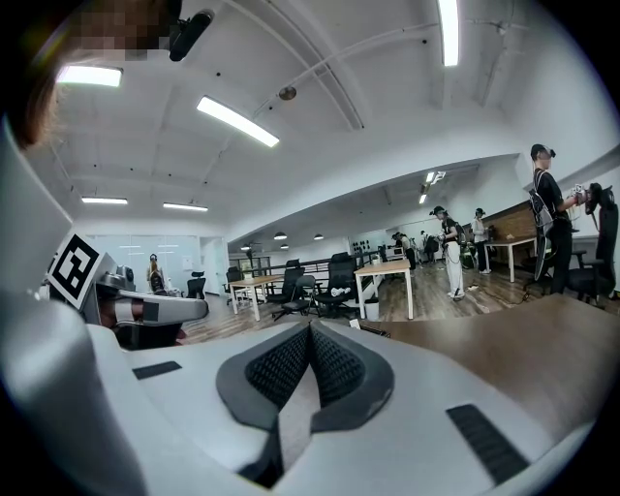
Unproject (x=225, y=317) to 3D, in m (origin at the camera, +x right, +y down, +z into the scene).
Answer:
(-1.930, 1.575, 2.868)

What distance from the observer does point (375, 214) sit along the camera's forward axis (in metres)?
4.636

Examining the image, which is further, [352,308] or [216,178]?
[216,178]

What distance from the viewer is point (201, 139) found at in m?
2.114

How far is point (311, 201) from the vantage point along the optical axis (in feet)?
9.628

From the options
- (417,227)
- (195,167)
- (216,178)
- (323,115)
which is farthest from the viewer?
(417,227)

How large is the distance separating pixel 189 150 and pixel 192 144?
20.7cm

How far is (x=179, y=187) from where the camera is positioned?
3.313 meters

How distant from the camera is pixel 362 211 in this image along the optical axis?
475.3cm

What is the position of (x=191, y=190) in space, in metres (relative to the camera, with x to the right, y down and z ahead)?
(-3.687, -1.787, 3.628)

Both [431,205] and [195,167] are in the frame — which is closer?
[195,167]

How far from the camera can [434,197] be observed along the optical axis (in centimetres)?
385.1

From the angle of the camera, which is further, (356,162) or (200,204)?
(200,204)

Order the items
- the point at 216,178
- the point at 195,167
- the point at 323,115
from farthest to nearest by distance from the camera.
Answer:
the point at 216,178 → the point at 195,167 → the point at 323,115

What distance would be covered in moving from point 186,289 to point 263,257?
105.85 inches

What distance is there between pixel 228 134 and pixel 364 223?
4.539 m

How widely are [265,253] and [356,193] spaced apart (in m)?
3.752

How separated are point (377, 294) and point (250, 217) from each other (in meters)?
3.935

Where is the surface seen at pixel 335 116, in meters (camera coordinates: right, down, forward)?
(0.467, -2.427, 2.149)

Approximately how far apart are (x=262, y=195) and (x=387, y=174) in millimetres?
3169

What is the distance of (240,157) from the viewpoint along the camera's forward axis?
2.931 m

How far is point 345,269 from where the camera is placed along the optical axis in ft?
7.920

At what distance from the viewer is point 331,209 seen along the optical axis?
4767 mm
